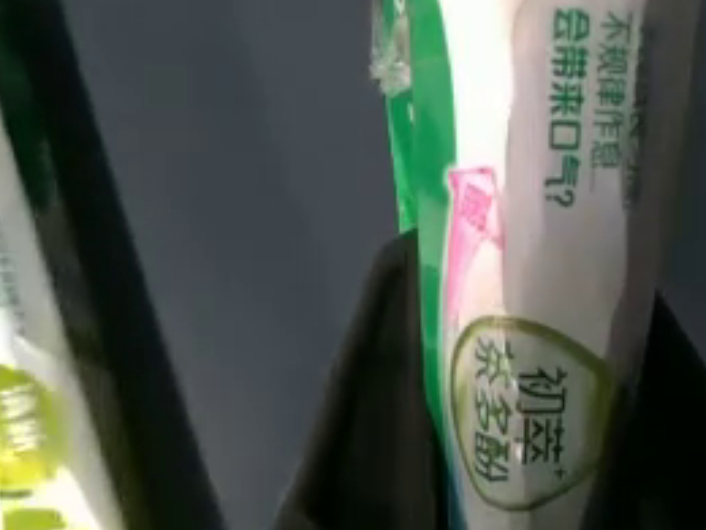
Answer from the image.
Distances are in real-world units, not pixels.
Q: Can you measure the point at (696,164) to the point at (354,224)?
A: 11.5 centimetres
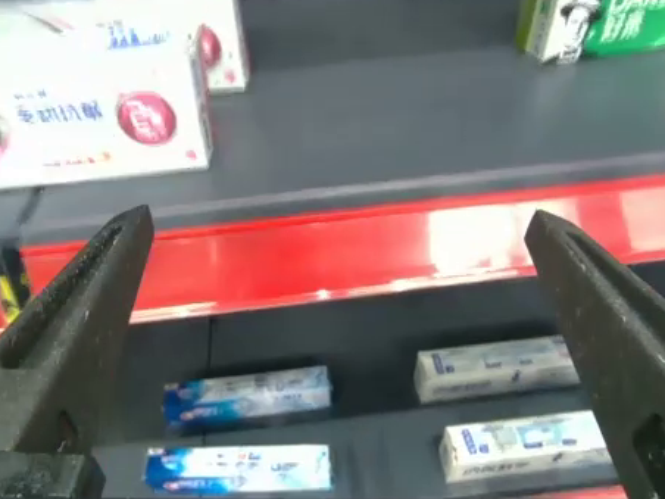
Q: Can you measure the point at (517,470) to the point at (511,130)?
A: 40.6 centimetres
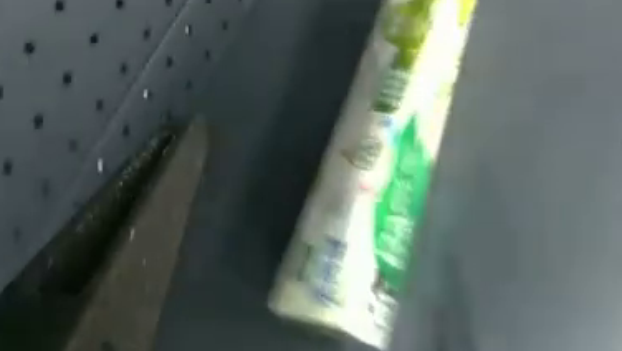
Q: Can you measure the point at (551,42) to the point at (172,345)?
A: 26.5 centimetres
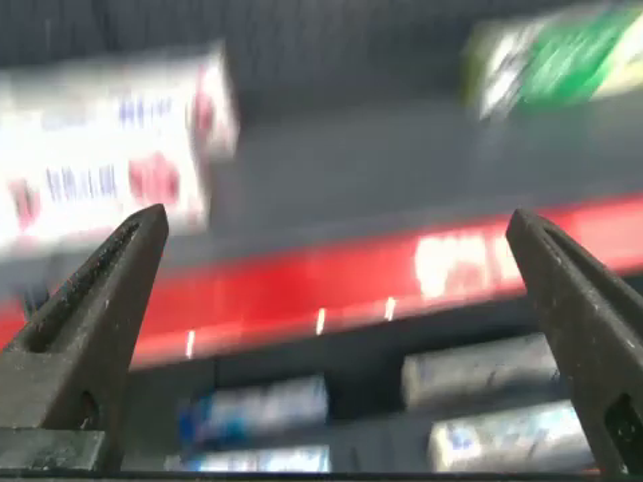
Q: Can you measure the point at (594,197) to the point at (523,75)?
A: 13.0 centimetres
